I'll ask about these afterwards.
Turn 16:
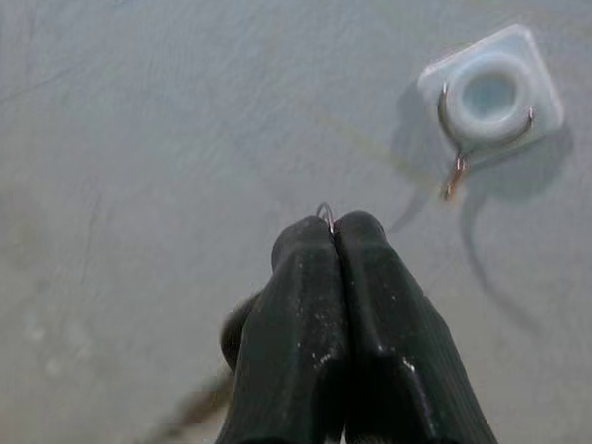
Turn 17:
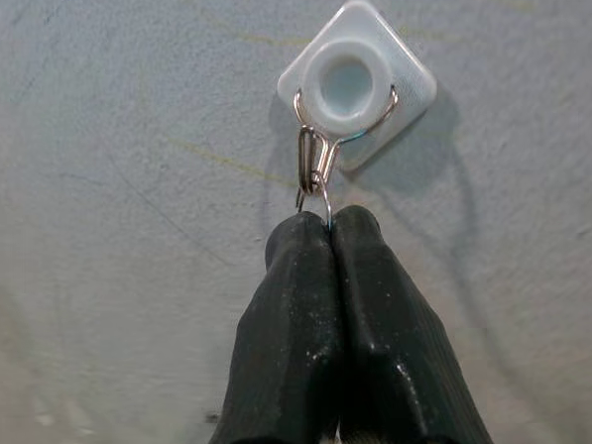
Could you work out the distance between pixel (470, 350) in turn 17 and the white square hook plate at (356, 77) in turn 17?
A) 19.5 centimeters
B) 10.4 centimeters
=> B)
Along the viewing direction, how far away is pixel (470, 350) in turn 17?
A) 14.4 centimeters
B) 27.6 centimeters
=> A)
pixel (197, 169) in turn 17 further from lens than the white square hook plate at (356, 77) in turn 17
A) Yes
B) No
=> A)
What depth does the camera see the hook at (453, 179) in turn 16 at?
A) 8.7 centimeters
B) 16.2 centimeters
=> B)
